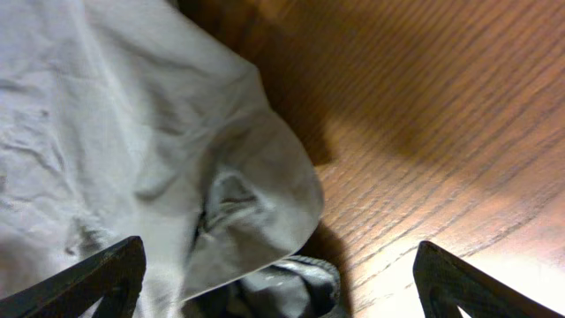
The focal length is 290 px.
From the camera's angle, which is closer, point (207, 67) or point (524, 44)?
point (524, 44)

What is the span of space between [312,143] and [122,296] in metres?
0.120

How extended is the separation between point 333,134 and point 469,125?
0.218ft

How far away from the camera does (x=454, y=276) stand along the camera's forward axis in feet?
0.246

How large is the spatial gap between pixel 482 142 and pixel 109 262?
0.155 m

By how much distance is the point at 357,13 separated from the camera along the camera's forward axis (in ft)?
0.502

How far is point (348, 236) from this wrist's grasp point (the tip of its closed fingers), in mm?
83

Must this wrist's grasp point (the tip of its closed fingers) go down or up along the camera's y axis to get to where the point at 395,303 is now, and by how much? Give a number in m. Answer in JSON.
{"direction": "down", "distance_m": 0.046}

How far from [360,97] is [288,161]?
0.053 m

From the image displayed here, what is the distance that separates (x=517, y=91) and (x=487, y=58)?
19mm

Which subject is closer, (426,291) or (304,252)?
(426,291)

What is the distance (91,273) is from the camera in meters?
0.069

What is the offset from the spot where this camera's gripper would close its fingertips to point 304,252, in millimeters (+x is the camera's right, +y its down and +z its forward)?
(16, 25, 87)

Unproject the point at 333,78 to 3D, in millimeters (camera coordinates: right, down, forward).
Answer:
(30, -45, 162)

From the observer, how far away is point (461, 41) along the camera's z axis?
133 mm

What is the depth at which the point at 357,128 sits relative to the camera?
0.158 metres

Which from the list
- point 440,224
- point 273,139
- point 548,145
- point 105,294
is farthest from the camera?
point 273,139

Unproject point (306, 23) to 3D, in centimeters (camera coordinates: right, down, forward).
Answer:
(1.6, -7.8, 16.6)

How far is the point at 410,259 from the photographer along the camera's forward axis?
0.152m

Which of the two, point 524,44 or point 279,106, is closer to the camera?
point 524,44

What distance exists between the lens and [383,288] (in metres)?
0.160

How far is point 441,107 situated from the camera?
13.9 centimetres

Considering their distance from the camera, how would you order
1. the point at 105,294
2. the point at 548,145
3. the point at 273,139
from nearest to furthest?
the point at 105,294 → the point at 548,145 → the point at 273,139

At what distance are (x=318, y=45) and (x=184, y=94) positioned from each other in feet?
0.316

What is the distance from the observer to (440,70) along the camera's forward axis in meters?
0.138

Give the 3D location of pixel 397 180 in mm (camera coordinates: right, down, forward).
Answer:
(62, 12, 151)

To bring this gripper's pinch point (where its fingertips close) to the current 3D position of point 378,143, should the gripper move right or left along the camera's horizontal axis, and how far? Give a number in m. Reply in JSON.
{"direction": "right", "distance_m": 0.053}
